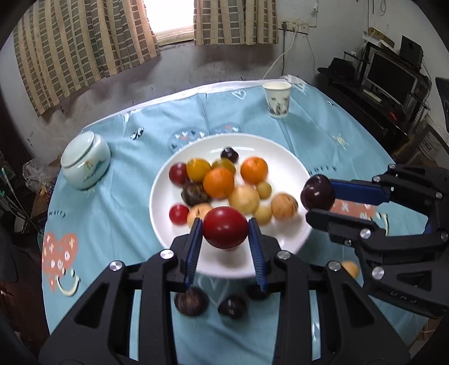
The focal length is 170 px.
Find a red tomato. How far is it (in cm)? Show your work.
Pixel: (225, 228)
Edge pixels: (225, 206), (225, 249)
Apparent span = 249 - 206 = 43 px
Actual span ~ 3.0 cm
Distance from the camera = focal length * actual span / apparent span = 170 * 3.0 / 43 = 11.9 cm
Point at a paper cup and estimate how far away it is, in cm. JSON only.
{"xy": [278, 98], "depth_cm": 36.4}
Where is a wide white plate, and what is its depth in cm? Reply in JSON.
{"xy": [283, 157], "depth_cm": 29.7}
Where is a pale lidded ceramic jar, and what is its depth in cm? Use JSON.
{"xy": [85, 161], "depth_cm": 26.8}
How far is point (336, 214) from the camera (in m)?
0.094
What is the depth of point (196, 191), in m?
0.253
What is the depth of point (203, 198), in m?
0.248
